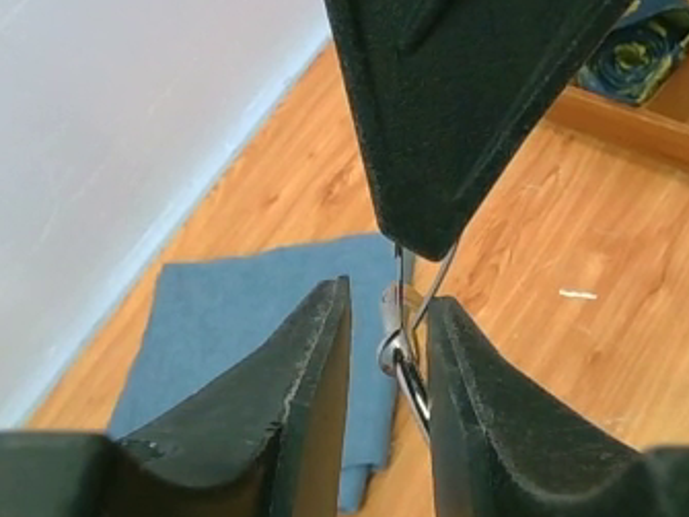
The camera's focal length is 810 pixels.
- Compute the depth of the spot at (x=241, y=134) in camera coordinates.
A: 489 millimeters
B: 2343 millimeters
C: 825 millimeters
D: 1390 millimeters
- C
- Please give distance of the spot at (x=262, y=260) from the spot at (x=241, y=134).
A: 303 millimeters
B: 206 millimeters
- B
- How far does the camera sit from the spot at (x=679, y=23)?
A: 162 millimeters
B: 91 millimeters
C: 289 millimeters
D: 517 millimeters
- D
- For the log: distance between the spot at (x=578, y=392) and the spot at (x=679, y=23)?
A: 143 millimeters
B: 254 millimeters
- B
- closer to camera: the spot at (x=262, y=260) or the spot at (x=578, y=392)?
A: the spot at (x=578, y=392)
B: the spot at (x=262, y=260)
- A
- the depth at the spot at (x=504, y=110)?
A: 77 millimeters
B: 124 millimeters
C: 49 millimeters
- B
